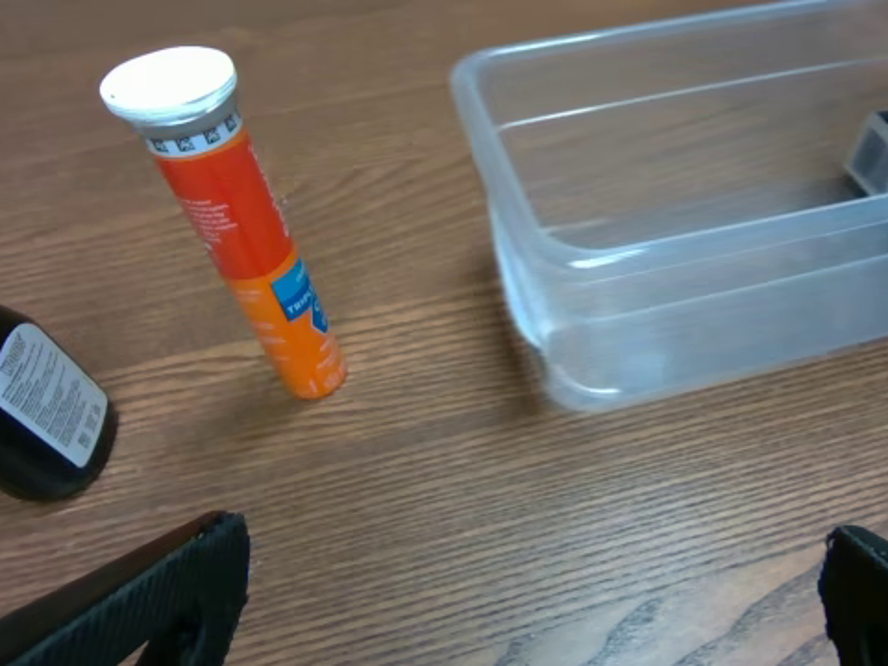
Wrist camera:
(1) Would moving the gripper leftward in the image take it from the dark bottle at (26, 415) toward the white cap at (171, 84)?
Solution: no
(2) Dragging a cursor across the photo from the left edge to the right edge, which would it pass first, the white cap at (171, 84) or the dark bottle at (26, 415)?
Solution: the dark bottle
